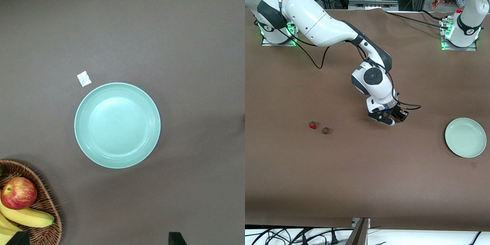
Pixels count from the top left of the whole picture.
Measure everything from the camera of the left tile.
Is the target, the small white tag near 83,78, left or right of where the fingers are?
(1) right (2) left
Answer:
(2)
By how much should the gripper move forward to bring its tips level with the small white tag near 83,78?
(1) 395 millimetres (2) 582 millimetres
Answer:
(1)
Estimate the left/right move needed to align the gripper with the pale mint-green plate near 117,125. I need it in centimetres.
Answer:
Right by 1.6 centimetres
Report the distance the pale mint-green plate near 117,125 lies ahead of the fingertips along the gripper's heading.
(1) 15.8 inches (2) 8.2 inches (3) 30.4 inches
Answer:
(1)
